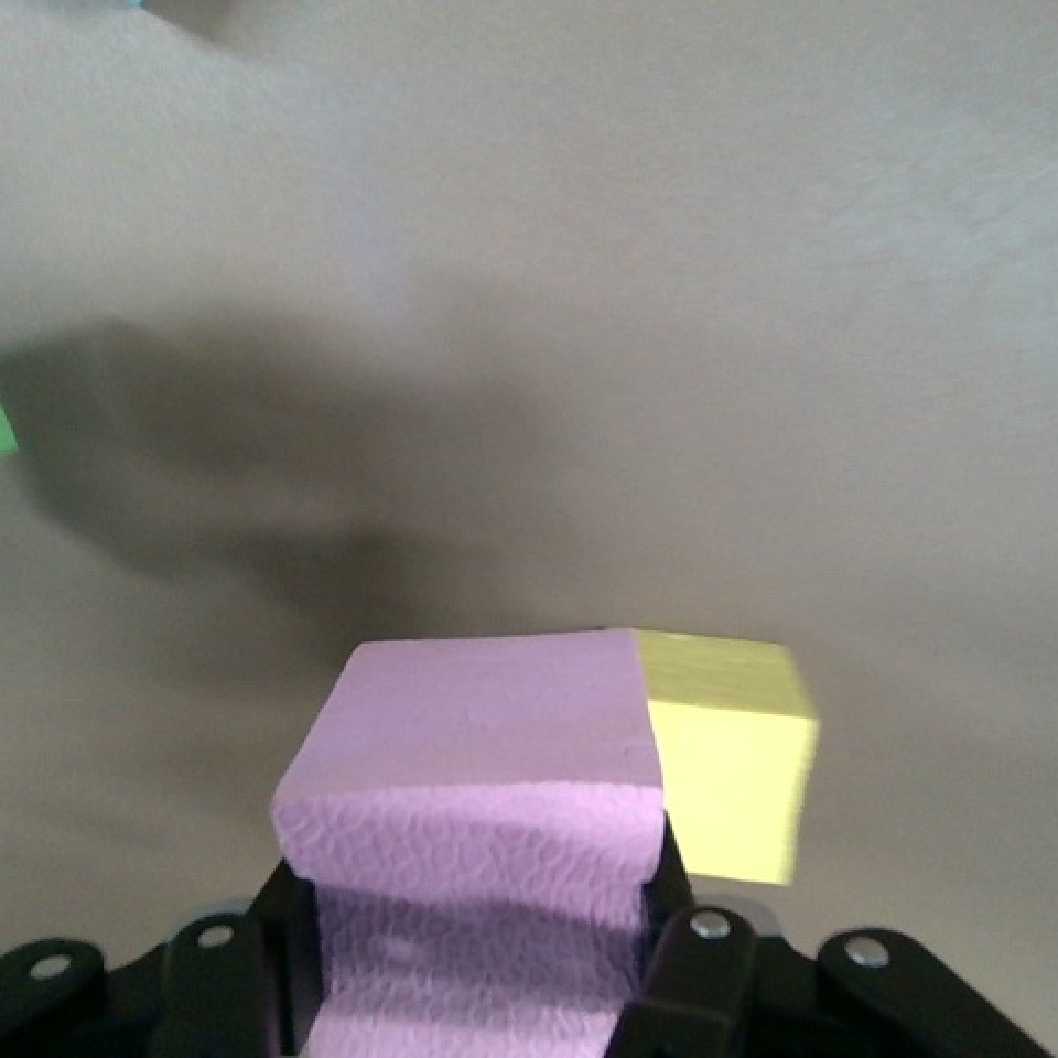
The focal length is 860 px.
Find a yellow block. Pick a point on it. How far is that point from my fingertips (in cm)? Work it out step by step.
Where the fingertips would meet: pixel (489, 843), depth ~ 16.4 cm
Yellow block: pixel (730, 761), depth ~ 26.1 cm
Forward = object depth - fingertip depth = 26.1 - 16.4 = 9.7 cm
Right of the fingertips ~ 6.8 cm
Down from the fingertips ~ 1.1 cm
Straight-line distance = sqrt(forward**2 + right**2 + down**2) = sqrt(9.7**2 + 6.8**2 + 1.1**2) = 11.9 cm
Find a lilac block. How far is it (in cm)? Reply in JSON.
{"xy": [472, 840], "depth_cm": 12.5}
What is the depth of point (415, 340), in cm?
29.6
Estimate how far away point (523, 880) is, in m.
0.126
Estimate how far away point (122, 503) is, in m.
0.324
